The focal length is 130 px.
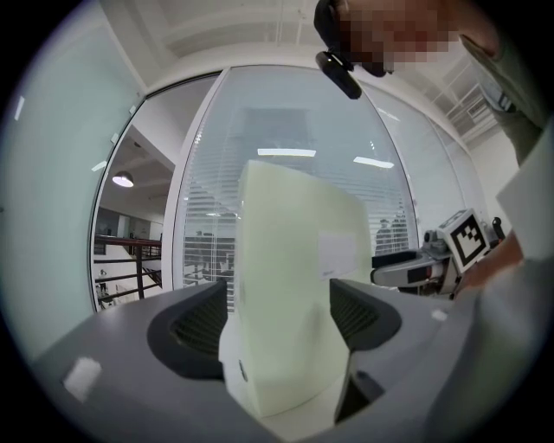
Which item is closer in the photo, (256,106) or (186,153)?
(186,153)

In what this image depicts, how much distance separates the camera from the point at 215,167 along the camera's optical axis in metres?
0.47

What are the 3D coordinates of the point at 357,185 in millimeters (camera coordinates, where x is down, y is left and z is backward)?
(-146, -326, -488)

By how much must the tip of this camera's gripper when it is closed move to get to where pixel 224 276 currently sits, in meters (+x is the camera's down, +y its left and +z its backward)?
(0.139, 0.194, -0.298)

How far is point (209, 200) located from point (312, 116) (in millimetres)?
630

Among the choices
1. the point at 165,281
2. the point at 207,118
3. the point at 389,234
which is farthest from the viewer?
the point at 207,118

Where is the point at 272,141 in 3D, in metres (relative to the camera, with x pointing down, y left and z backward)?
(-0.338, 0.029, -0.506)

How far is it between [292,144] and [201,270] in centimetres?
60.7

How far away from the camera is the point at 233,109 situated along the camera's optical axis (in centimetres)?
53.3

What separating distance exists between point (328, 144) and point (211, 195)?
537 mm

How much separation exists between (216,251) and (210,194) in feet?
0.69

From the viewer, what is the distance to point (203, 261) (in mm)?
409

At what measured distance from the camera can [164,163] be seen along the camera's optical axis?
1433 millimetres

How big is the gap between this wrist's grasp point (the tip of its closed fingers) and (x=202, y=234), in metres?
0.42

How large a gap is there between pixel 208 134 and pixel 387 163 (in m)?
0.88

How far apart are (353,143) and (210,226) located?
72.5cm

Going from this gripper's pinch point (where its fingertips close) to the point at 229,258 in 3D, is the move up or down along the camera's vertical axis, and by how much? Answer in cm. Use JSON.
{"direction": "down", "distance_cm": 7.6}

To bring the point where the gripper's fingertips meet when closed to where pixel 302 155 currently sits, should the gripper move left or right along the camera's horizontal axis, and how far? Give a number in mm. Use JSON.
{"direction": "right", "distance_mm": 89}

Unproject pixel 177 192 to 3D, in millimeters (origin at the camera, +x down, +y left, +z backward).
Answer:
(-109, 398, -428)

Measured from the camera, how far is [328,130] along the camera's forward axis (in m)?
0.53

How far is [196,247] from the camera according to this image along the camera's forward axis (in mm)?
415

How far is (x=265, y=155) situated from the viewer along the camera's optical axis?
493mm

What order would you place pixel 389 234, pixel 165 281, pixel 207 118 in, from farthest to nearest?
1. pixel 207 118
2. pixel 389 234
3. pixel 165 281

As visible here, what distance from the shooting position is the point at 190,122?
150.8 centimetres

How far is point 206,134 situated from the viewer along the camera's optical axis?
0.49 meters

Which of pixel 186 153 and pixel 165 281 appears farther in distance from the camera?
pixel 186 153

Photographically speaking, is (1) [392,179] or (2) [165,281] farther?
(1) [392,179]
